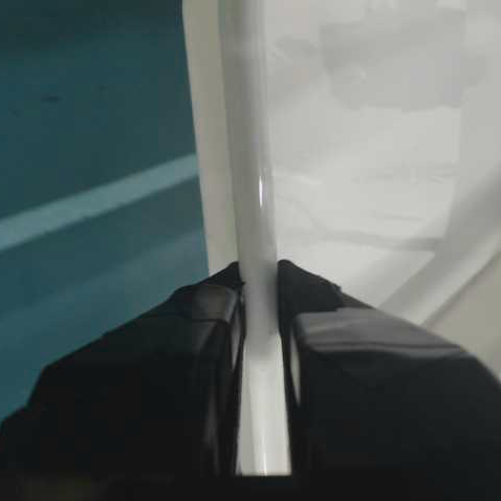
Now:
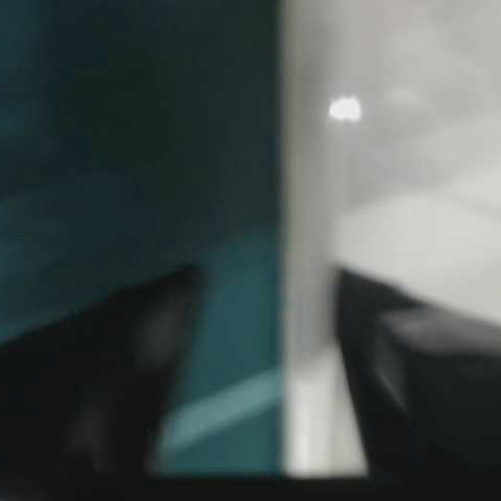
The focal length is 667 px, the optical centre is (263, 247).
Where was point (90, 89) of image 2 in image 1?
out of view
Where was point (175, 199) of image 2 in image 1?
out of view
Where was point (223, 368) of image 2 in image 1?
out of view
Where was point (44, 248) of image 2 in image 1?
out of view
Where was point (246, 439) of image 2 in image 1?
out of view
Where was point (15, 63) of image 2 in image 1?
out of view
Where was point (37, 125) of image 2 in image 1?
out of view
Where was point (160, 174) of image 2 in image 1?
out of view
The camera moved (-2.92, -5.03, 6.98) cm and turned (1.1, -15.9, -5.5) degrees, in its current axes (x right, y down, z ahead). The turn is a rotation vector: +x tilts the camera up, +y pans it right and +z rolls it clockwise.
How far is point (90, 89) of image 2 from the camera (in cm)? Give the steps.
Match in image 1: out of view, so can't triangulate
Estimated depth: about 14.7 cm
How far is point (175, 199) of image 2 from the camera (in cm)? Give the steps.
Match in image 1: out of view, so can't triangulate
Estimated depth: about 17.0 cm
